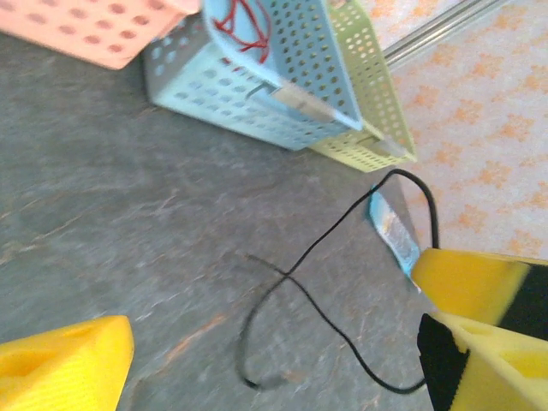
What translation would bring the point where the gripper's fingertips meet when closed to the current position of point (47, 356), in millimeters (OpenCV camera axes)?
(-48, -3, -23)

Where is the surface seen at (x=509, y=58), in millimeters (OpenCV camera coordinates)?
(467, -288, 651)

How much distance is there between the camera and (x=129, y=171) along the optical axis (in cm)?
22.2

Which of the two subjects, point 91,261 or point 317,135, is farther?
point 317,135

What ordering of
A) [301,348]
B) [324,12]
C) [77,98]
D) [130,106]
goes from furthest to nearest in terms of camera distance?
[324,12] → [301,348] → [130,106] → [77,98]

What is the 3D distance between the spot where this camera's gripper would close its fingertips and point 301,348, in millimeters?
223

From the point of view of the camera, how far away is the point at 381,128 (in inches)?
21.74

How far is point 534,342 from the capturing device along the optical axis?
0.232ft

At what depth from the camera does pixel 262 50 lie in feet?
1.348

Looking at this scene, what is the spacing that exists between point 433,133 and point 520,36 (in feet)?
0.741

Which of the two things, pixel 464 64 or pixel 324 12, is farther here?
pixel 464 64

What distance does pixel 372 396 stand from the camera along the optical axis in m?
0.355

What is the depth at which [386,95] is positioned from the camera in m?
0.556

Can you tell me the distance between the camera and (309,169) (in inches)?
16.33

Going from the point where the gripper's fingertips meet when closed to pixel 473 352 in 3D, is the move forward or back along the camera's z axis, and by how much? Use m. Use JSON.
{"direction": "back", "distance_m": 0.026}

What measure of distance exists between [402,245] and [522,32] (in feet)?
1.596

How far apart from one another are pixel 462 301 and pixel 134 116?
8.93 inches

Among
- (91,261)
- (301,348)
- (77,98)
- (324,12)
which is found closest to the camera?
(91,261)

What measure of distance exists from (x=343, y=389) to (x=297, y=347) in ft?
0.255

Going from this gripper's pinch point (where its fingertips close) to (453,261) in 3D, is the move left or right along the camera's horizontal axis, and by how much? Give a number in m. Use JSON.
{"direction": "right", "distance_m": 0.071}

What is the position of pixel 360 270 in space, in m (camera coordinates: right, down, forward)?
(0.116, 0.082, 0.430)

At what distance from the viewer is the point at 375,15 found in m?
0.682

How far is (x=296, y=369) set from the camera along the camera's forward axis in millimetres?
281

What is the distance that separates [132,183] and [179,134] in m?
0.066

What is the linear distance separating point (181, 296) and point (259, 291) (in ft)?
0.249

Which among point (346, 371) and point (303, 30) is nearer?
point (346, 371)

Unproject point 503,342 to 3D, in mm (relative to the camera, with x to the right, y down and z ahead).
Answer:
(50, 29, 71)
